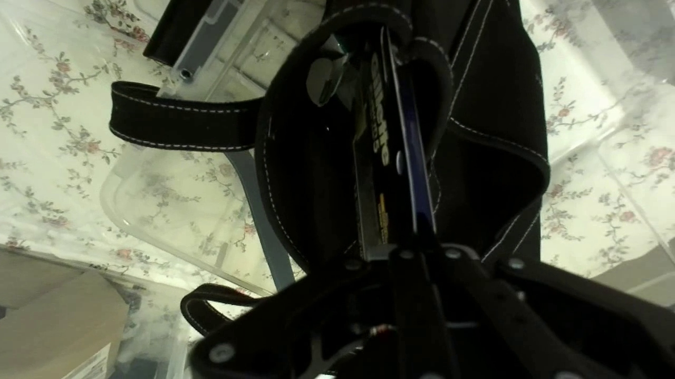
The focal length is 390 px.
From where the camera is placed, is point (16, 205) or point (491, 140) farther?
point (16, 205)

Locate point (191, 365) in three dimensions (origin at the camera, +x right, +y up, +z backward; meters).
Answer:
(-0.031, -0.036, -0.081)

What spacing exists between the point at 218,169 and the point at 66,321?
36.4cm

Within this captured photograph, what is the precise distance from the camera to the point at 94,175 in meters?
0.578

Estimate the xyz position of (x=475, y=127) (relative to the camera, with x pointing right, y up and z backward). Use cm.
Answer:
(11.5, 5.6, -33.0)

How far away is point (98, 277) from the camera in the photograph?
0.702 meters

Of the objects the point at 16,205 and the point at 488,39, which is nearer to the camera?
the point at 488,39

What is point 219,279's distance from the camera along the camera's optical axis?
2.414 feet

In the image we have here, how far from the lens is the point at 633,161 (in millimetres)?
574

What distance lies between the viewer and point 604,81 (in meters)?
0.507

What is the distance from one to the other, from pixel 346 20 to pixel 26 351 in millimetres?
691

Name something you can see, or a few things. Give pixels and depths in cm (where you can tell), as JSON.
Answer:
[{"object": "Gillette pack", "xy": [381, 115]}, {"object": "black bag", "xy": [495, 95], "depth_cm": 35.1}]

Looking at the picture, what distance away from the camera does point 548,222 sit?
2.108 ft

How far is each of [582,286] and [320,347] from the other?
7.6 centimetres

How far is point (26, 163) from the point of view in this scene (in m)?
0.561

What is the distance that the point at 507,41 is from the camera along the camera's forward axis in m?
0.384

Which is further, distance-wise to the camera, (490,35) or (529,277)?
(490,35)

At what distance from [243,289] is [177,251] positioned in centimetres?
14.5
